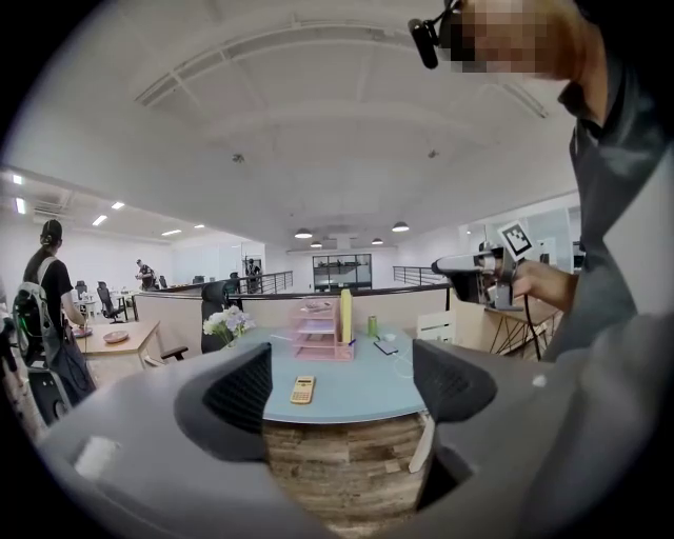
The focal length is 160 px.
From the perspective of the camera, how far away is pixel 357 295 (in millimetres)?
1241

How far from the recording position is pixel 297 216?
5734 millimetres

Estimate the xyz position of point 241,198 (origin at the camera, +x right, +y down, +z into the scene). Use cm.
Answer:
(-239.5, -167.8, 334.0)

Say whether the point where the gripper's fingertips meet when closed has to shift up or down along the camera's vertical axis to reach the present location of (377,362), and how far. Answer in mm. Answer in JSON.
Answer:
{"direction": "down", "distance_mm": 425}

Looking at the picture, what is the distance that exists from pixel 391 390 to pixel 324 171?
4026mm

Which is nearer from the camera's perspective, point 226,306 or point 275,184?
point 226,306

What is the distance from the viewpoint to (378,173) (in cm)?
343.2

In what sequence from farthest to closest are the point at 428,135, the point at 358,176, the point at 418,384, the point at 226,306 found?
the point at 358,176 > the point at 428,135 > the point at 226,306 > the point at 418,384

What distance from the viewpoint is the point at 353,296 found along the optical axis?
1236 millimetres

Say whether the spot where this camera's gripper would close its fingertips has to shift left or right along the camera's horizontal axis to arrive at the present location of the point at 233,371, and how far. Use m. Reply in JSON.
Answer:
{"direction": "left", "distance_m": 0.050}

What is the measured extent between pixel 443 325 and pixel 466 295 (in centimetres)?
109.5

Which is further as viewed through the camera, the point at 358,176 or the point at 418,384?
the point at 358,176

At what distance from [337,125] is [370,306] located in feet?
9.36

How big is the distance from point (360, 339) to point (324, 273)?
273.35 inches

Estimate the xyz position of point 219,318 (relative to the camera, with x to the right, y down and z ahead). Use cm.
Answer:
(-54.1, 23.2, 59.7)

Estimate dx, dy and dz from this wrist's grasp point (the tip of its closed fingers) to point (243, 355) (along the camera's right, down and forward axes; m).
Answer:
(-0.053, -0.012, -0.048)

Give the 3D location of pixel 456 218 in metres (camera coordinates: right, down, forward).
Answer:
(3.190, -1.335, 3.683)

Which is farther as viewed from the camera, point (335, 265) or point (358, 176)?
point (335, 265)

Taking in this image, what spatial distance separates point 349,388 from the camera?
21.25 inches

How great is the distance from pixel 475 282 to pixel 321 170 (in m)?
3.94

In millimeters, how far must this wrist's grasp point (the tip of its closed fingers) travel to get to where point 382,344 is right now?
906

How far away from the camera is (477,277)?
232 mm

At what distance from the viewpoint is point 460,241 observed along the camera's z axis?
413.5 cm

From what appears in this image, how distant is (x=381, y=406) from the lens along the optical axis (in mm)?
435

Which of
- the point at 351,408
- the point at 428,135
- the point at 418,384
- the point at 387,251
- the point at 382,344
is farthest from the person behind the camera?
the point at 387,251

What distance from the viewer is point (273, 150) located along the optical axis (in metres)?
2.60

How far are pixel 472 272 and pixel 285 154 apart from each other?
12.148 feet
